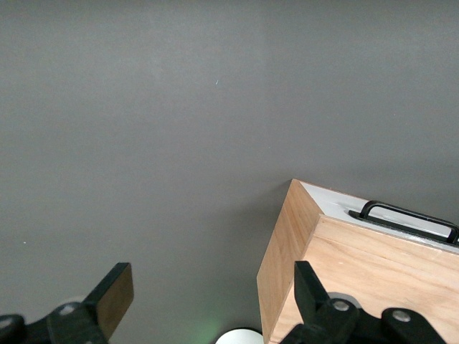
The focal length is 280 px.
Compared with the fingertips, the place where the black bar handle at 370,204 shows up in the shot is higher.
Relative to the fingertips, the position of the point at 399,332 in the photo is lower.
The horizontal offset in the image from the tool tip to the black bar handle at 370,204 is 9.1 inches right.
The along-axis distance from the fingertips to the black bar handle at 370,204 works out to 11.0 inches.
